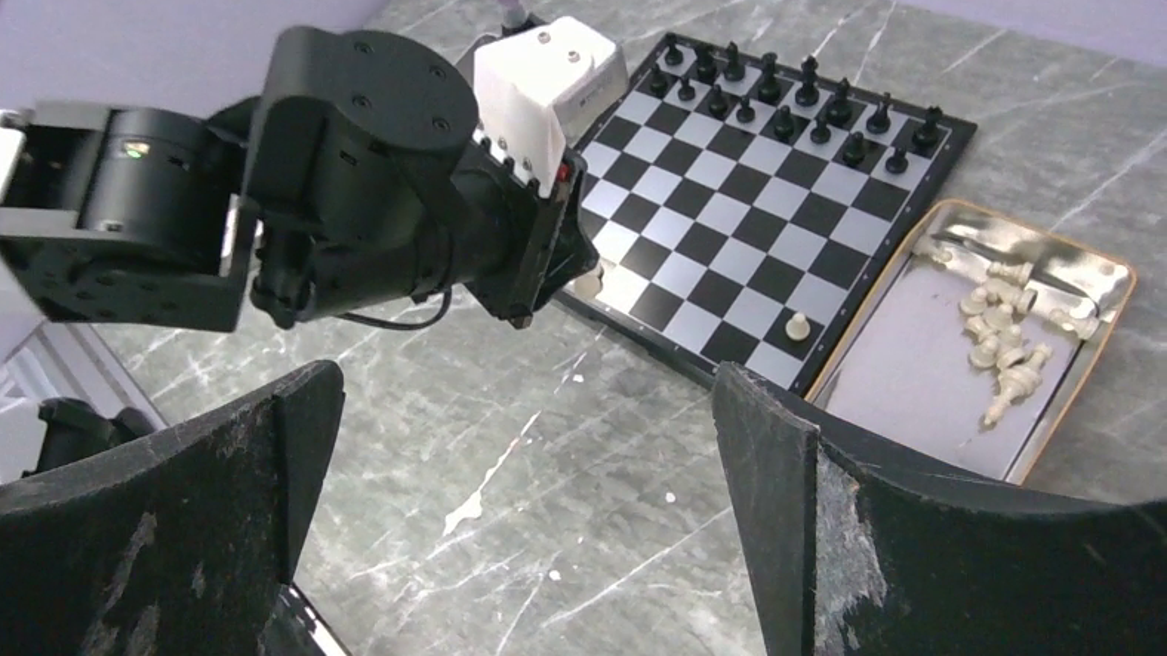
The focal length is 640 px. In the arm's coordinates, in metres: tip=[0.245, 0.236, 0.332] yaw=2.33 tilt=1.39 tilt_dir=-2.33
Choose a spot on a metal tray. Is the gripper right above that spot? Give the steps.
Metal tray: pixel (898, 385)
Where the gripper would land: (675, 559)
Offset right in the picture ≈ 0.160 m
Offset up in the picture ≈ 0.103 m
Picture right, in the arm's axes = (cos(yaw), sin(yaw)) = (cos(2.33), sin(2.33)) = (-0.688, 0.725)
Picture up, in the arm's axes = (-sin(yaw), cos(yaw)) = (-0.725, -0.688)
Move = offset right × picture right + offset up × picture up = 0.160 × (-0.688, 0.725) + 0.103 × (-0.725, -0.688) = (-0.185, 0.045) m
New position = tip + move = (0.245, 0.236) + (-0.185, 0.045) = (0.060, 0.281) m
Length of the move = √((-0.185)² + 0.045²) = 0.190 m
Lined up (within 0.02 m)? 0.190 ≥ 0.02, so no
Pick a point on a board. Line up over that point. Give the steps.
Board: pixel (745, 230)
Where the gripper would land: (675, 559)
Offset right in the picture ≈ 0.079 m
Offset up in the picture ≈ 0.234 m
Picture right, in the arm's axes = (cos(yaw), sin(yaw)) = (cos(2.33), sin(2.33)) = (-0.688, 0.725)
Picture up, in the arm's axes = (-sin(yaw), cos(yaw)) = (-0.725, -0.688)
Move = offset right × picture right + offset up × picture up = 0.079 × (-0.688, 0.725) + 0.234 × (-0.725, -0.688) = (-0.224, -0.104) m
New position = tip + move = (0.245, 0.236) + (-0.224, -0.104) = (0.021, 0.132) m
Length of the move = √((-0.224)² + (-0.104)²) = 0.247 m
Lined up before the move (within 0.02 m)? 0.247 ≥ 0.02, so no
